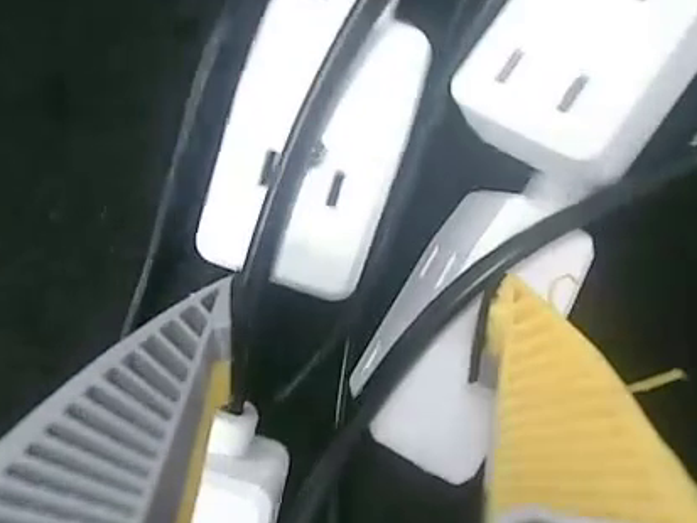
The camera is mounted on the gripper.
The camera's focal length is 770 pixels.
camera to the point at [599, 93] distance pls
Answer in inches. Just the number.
4.7
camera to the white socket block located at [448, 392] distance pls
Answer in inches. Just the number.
5.3
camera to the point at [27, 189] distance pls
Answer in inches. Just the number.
5.8
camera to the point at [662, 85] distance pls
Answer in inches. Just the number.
4.7
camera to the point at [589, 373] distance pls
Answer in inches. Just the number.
4.2
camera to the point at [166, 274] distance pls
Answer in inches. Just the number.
6.0
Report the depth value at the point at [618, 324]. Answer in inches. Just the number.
6.2
